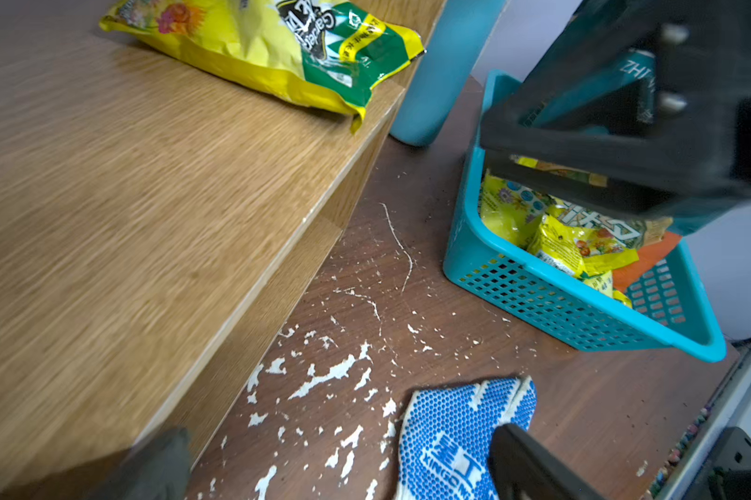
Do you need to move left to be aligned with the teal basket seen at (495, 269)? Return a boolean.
false
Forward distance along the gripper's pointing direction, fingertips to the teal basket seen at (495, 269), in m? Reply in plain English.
Looking down the gripper's axis, the fingertips are behind the teal basket seen at (495, 269) by 0.214 m.
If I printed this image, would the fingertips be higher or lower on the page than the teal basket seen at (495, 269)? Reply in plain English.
The fingertips are lower in the image.
